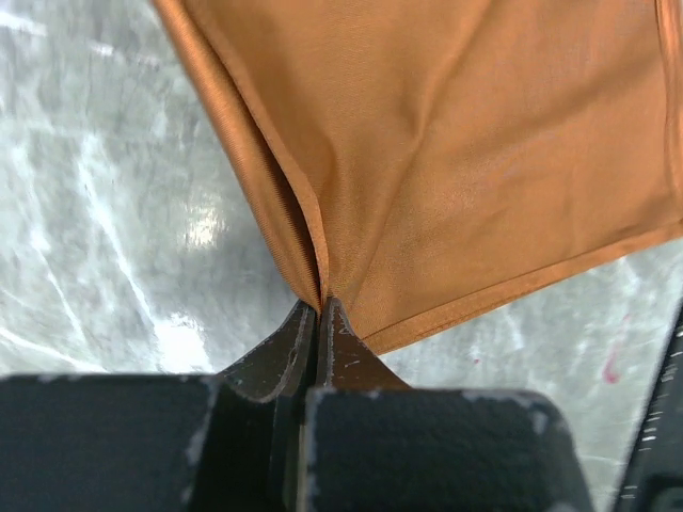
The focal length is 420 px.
Find the distance between the cloth located at (449, 160) and pixel (187, 315). Roughly is fine.
~5 in
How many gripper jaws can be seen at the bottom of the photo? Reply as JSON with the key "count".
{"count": 2}
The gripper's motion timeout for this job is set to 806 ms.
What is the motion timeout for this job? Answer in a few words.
806 ms
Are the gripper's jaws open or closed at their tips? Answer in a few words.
Closed, pinching the fabric
Please compare pixel (498, 373) and pixel (439, 45) and say which is nearer to the camera.
Pixel (439, 45)
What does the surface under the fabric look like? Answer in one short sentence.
It is a shiny grey surface with whitish streaks.
For pixel (187, 315) and pixel (667, 256), whose distance to the camera is larger?
Pixel (667, 256)
